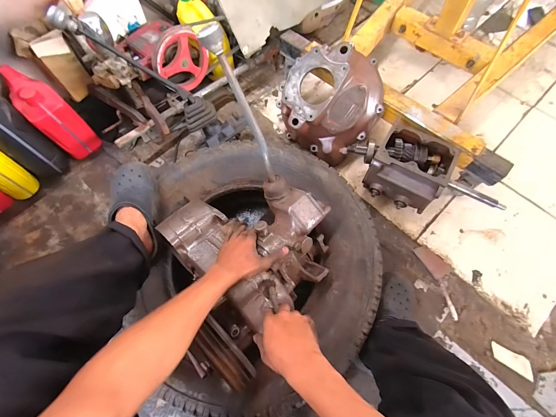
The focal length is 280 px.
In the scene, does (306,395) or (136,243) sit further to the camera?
(136,243)

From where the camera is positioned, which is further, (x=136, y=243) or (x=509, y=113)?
(x=509, y=113)

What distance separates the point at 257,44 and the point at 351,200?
2.222ft

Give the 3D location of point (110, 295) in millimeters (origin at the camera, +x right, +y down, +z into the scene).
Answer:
(-283, 147, 466)

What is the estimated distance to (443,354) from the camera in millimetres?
471

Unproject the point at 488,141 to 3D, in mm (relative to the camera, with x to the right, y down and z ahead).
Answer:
(800, -256, 1070)

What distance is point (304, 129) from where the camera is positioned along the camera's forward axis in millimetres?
881

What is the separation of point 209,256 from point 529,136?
125.0 centimetres

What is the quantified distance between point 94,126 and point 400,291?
1.309 meters

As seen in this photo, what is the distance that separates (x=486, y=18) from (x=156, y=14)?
1471 millimetres

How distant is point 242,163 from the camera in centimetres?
82.0

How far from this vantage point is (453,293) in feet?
2.755

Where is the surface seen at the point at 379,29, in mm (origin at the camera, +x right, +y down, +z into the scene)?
(391, -689, 1077)

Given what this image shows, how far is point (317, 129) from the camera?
942mm

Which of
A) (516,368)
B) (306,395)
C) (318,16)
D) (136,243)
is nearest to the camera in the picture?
(306,395)

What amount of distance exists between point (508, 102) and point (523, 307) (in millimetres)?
792

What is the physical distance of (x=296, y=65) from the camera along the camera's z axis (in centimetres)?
85.4

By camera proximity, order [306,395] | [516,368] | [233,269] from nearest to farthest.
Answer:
[306,395] → [233,269] → [516,368]

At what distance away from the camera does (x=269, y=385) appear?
0.591m

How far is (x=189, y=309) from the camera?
392mm

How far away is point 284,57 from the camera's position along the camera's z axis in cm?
114.8

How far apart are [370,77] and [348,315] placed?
70.9 cm
